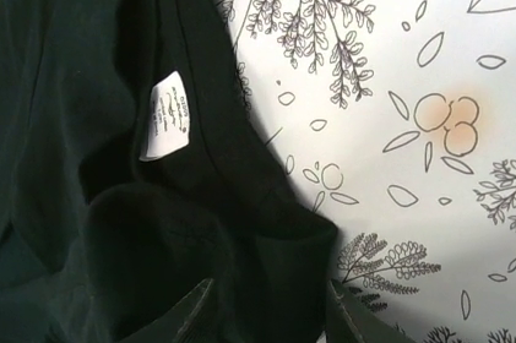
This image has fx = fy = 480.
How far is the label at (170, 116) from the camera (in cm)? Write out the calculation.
Actual span ≈ 3.5 cm
Edge pixels: (163, 157), (178, 71)
Span in pixels = sqrt((178 - 163)^2 + (157 - 71)^2) = 87 px
Distance from the camera = focal length * actual span / span in pixels = 480 * 3.5 / 87 = 19.3 cm
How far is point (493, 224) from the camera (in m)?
0.109
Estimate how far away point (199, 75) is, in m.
0.174
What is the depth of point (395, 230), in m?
0.130
